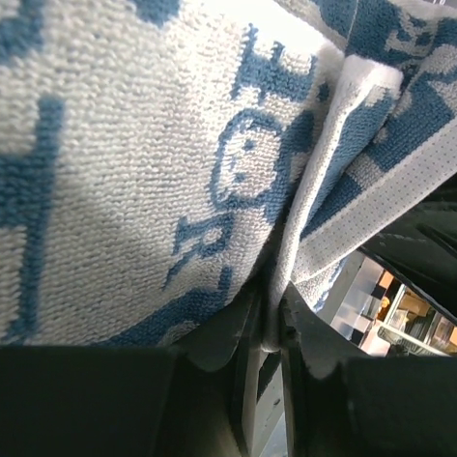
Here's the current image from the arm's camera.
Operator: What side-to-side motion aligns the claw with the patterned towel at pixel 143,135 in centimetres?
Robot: 2 cm left
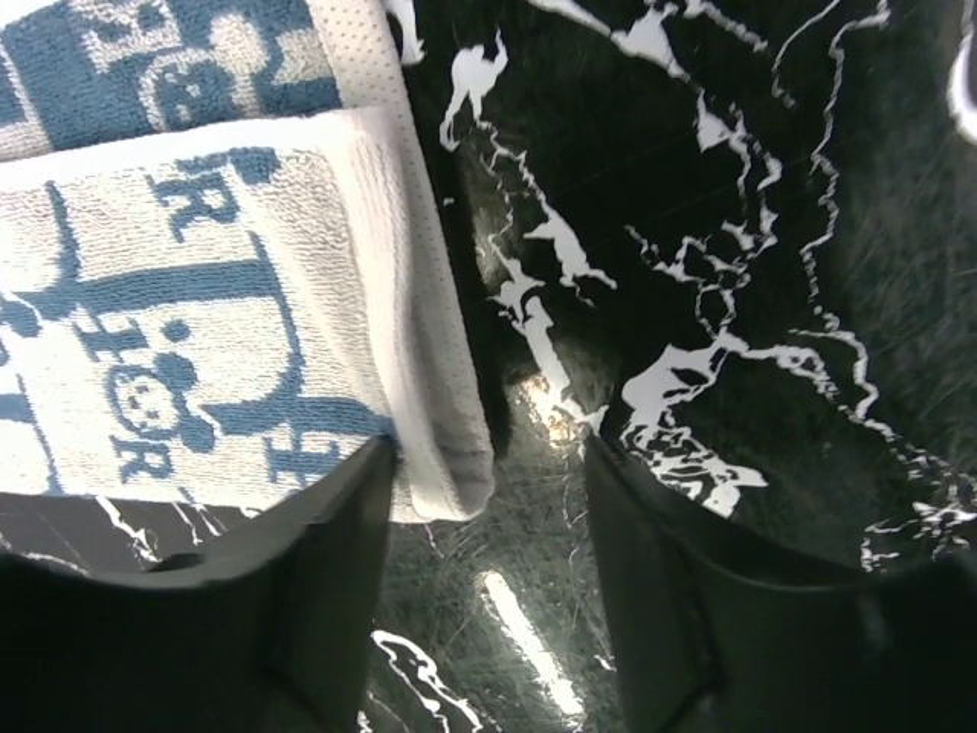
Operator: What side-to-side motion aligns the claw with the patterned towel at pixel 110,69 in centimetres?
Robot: 9 cm left
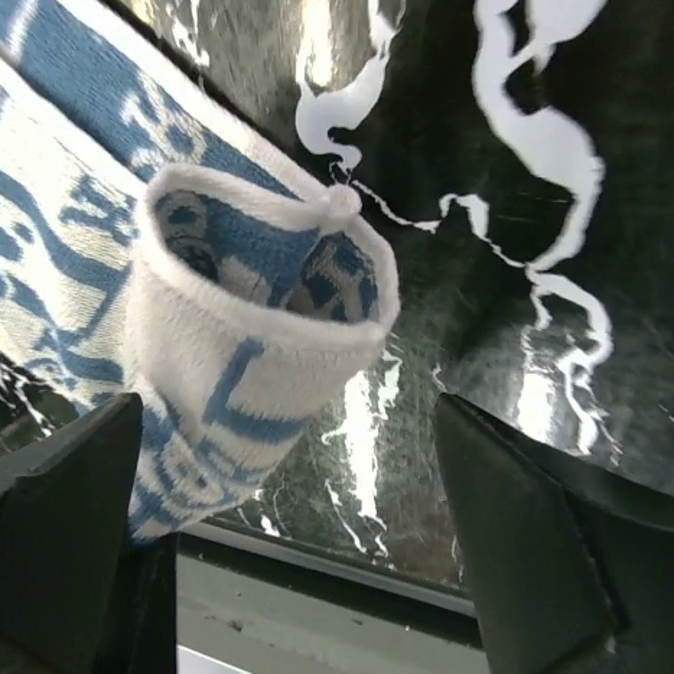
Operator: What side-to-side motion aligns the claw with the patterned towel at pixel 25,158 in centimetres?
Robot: 7 cm left
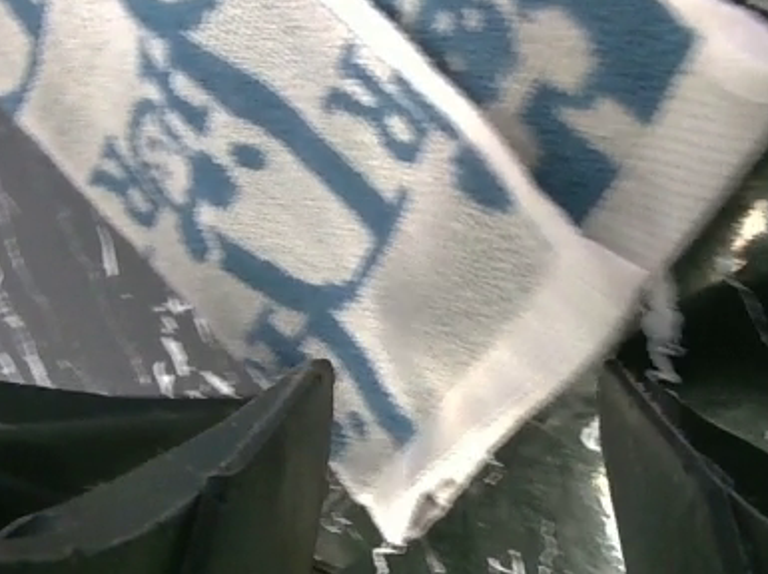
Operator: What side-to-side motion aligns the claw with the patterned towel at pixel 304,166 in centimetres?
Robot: 3 cm left
